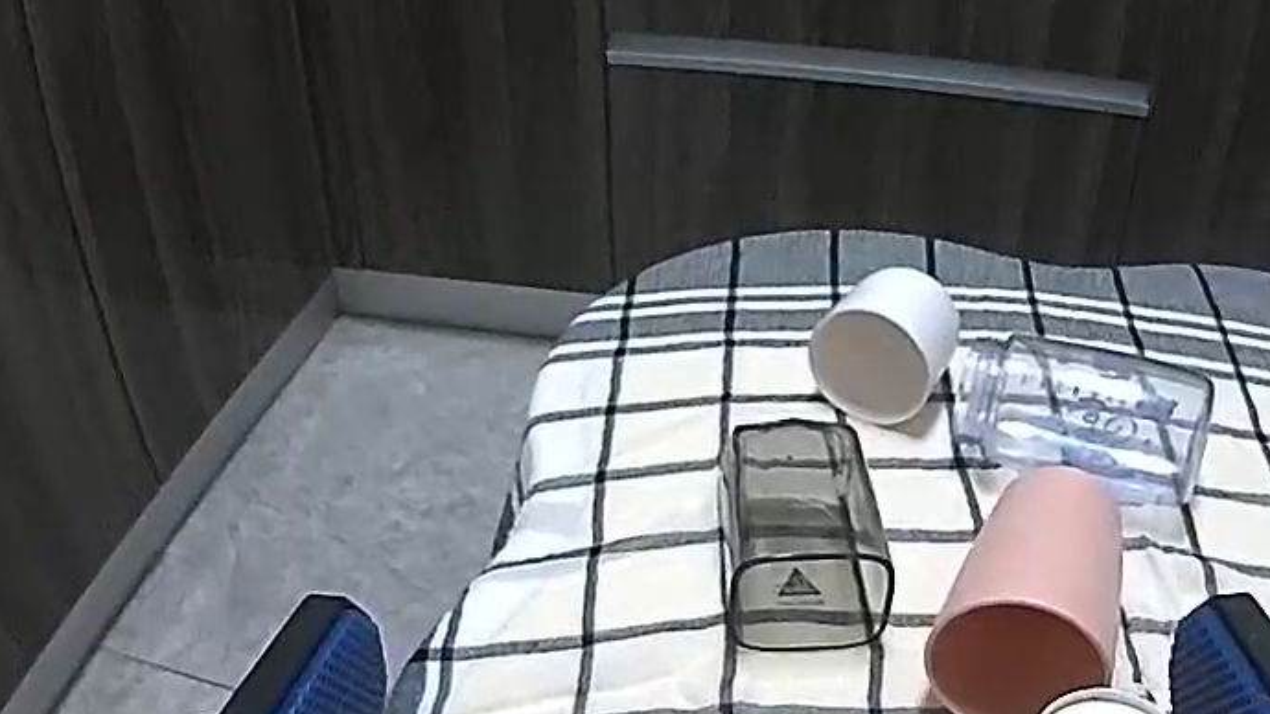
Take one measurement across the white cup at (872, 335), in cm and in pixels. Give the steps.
True size ≈ 6.6 cm
Endpoints: (830, 312), (943, 374)
Size in the image = √((943 − 830)² + (374 − 312)²) = 129 px
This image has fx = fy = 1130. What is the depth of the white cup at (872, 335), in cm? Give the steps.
Depth = focal length × true size ÷ size in the image = 1130 × 6.6 ÷ 129 = 57.8 cm
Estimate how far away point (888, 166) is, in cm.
124.7
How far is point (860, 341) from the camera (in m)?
0.58
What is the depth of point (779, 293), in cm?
69.7
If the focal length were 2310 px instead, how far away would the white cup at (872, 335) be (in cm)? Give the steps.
Depth = focal length × true size ÷ size in the image = 2310 × 6.6 ÷ 129 = 118.2 cm
